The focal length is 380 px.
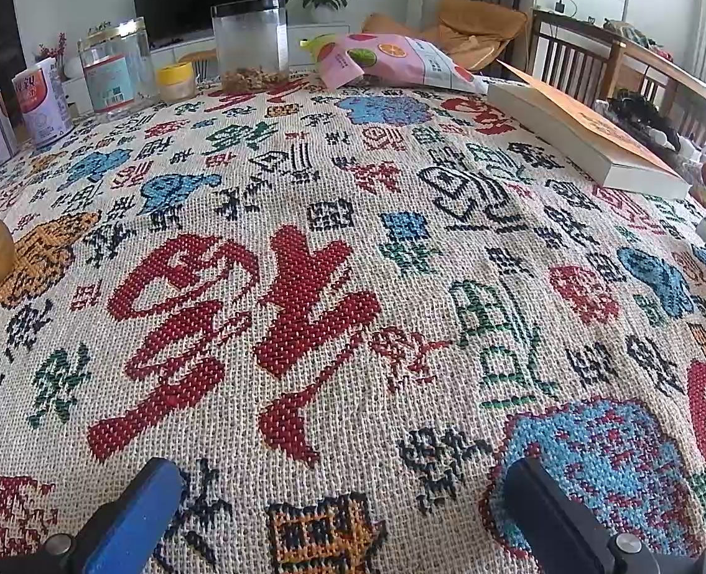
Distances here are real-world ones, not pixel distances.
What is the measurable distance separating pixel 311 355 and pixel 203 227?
0.337 ft

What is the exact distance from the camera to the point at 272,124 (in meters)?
0.308

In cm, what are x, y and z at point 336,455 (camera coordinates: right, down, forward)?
(-0.5, 5.1, 10.9)

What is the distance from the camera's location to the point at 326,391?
0.125 m

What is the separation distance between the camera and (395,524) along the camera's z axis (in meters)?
0.093

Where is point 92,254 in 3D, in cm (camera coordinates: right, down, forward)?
(-14.5, -2.4, 18.0)

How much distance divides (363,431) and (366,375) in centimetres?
2.1

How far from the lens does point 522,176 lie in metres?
0.252

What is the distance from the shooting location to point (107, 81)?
13.69 inches

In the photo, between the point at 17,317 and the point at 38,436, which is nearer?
the point at 38,436

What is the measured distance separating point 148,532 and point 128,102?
48.4 cm

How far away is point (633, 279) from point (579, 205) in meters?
0.069

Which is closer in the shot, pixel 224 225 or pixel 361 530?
pixel 361 530

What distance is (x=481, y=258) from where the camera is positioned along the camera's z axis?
0.180 meters

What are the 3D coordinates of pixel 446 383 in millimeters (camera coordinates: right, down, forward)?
(33, 33, 127)

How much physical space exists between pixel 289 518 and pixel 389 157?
23.0 centimetres

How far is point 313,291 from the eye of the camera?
0.160 metres

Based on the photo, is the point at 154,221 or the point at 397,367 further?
the point at 154,221

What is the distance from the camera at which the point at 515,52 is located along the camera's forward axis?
1.853 metres

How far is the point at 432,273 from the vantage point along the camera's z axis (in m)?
0.169

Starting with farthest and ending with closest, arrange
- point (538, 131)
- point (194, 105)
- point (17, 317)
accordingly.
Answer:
point (194, 105), point (538, 131), point (17, 317)

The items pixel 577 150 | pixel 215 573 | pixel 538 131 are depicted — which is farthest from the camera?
pixel 538 131

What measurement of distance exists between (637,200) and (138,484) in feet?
1.205
